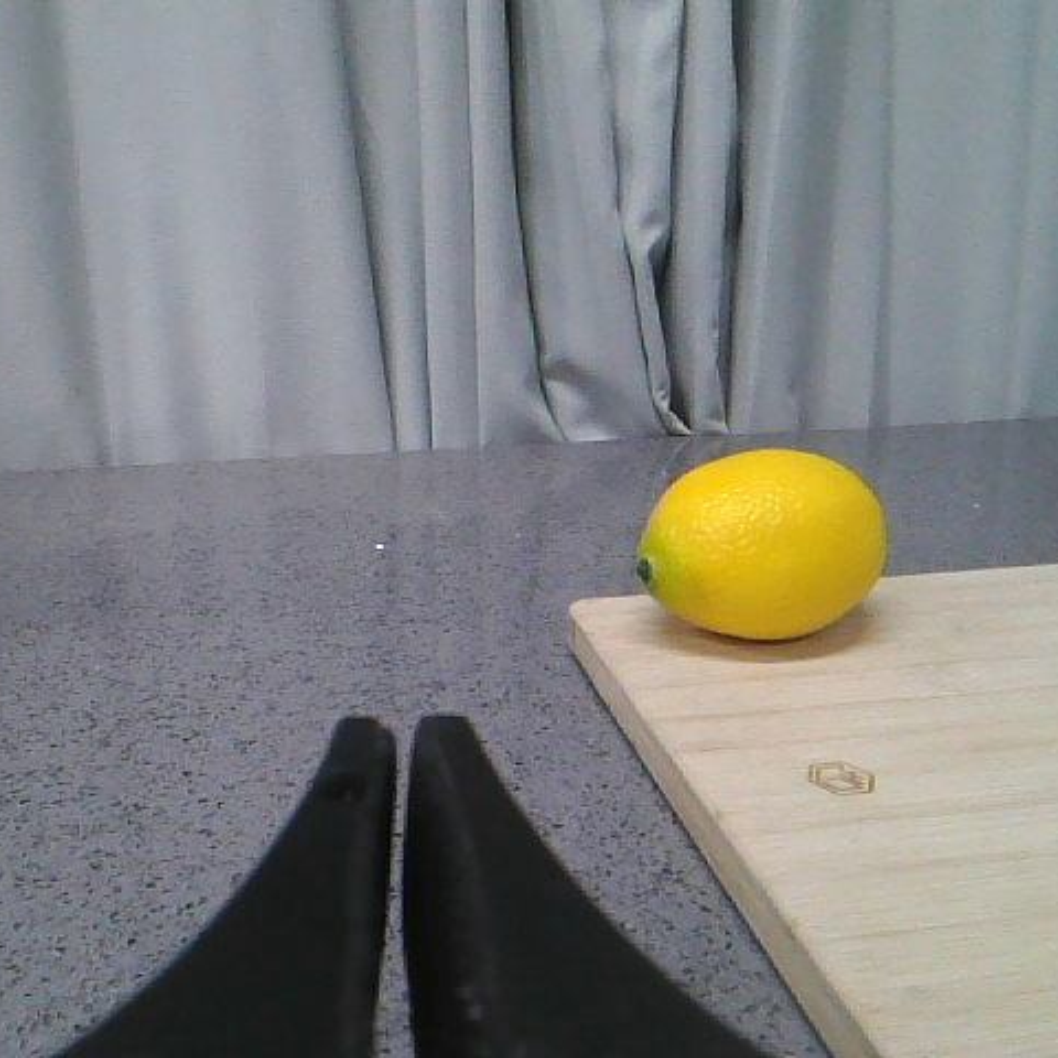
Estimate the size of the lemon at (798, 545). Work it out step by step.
Real span ≈ 8.1 cm
Endpoints: (640, 545), (887, 545)
Span in pixels = 887 − 640 = 247 px
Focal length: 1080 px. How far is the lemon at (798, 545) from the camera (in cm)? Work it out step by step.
Depth = focal length × real span ÷ span in pixels = 1080 × 8.1 ÷ 247 = 35.4 cm
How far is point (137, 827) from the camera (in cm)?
32.1
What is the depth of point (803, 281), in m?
0.745
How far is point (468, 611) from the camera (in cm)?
46.9
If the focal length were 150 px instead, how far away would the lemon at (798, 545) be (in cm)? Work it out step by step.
Depth = focal length × real span ÷ span in pixels = 150 × 8.1 ÷ 247 = 4.9 cm
